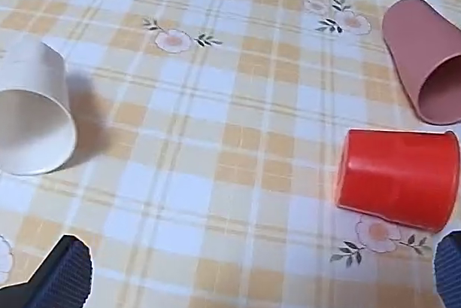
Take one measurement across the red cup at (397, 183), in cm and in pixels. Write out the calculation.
Physical size ~ 5.5 cm
Opposite edges: (392, 222), (404, 131)
Size in the image = sqrt((404 - 392)**2 + (222 - 131)**2) = 92 px
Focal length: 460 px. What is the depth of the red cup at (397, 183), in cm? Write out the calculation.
Distance from the camera = focal length * physical size / size in the image = 460 * 5.5 / 92 = 27.5 cm
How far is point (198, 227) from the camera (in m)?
0.26
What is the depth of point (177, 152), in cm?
29.7
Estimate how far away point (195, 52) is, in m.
0.37
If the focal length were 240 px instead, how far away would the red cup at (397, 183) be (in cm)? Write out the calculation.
Distance from the camera = focal length * physical size / size in the image = 240 * 5.5 / 92 = 14.3 cm
